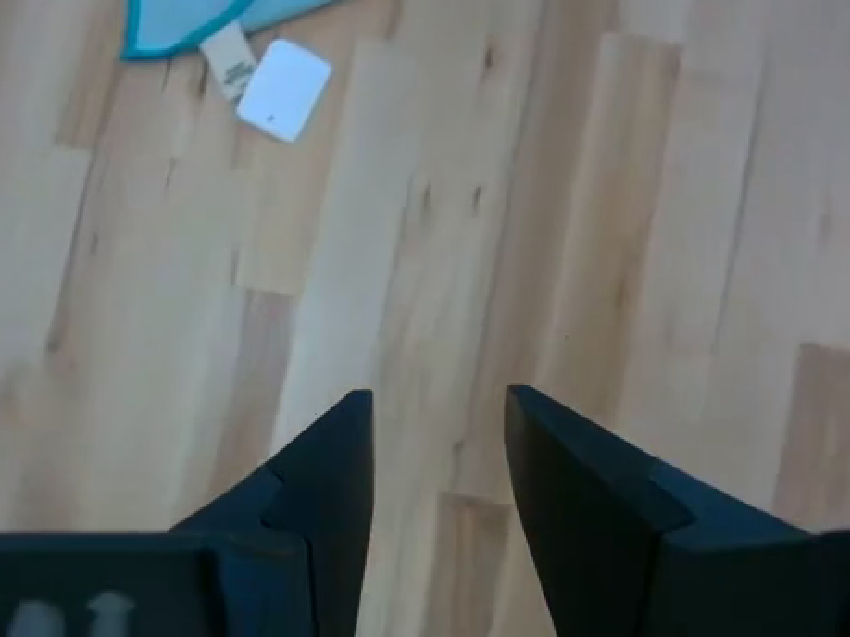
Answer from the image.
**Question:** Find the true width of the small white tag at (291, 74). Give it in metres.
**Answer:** 0.036

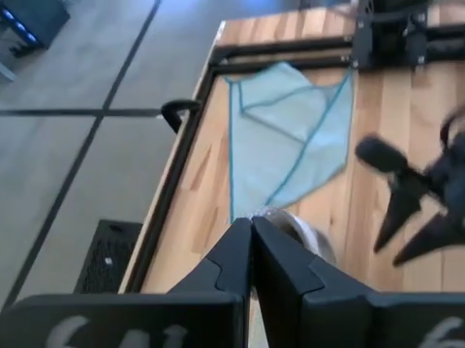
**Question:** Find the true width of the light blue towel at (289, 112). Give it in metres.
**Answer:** 0.220

